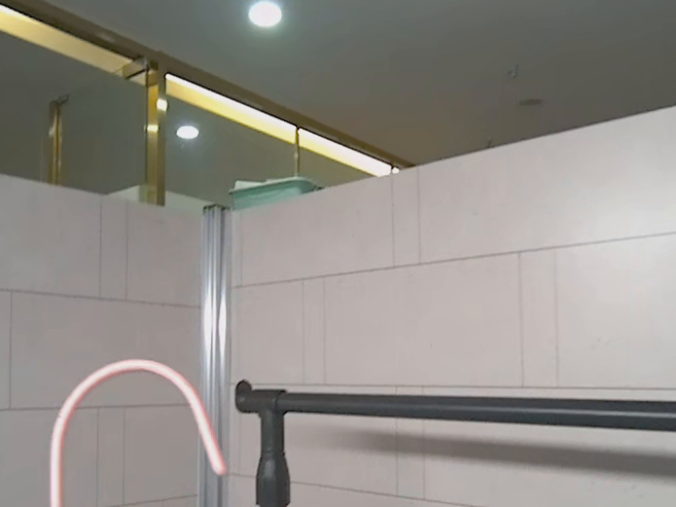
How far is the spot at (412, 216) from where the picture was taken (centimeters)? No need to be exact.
80 cm
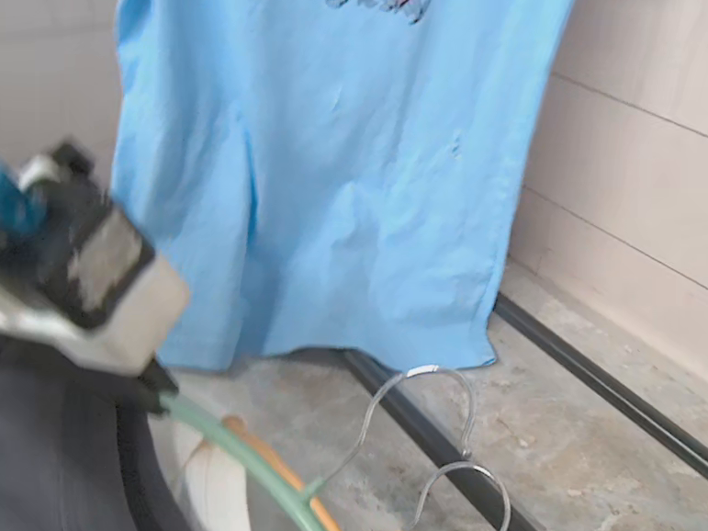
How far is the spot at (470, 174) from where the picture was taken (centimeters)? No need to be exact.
54 cm
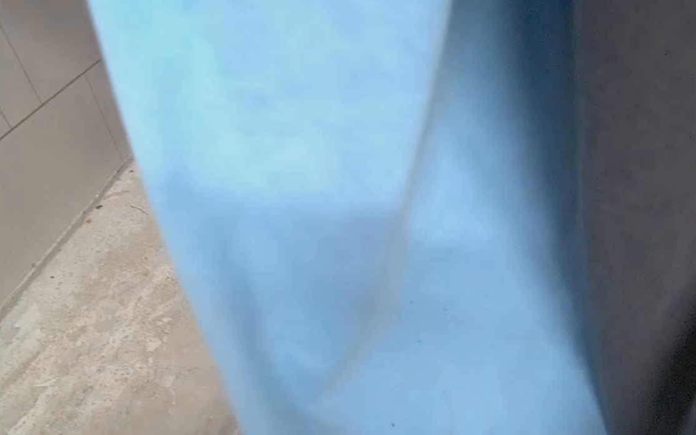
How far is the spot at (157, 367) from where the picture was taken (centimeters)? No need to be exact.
19 cm
